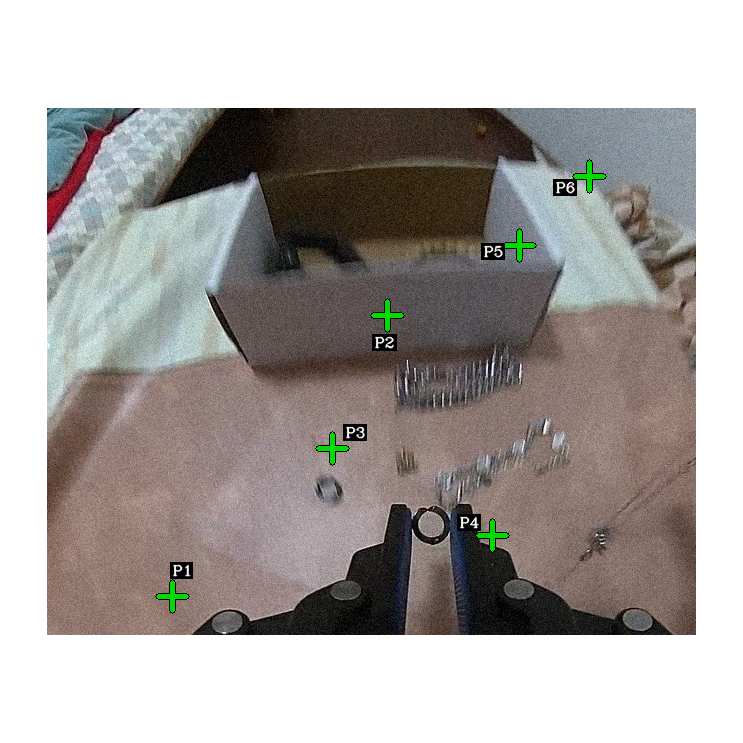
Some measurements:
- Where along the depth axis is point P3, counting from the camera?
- About 204 mm.
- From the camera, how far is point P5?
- About 225 mm.
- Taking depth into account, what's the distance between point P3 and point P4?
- About 95 mm.
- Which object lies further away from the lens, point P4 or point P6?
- Point P6.
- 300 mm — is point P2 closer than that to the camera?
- Yes.
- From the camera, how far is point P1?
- About 163 mm.
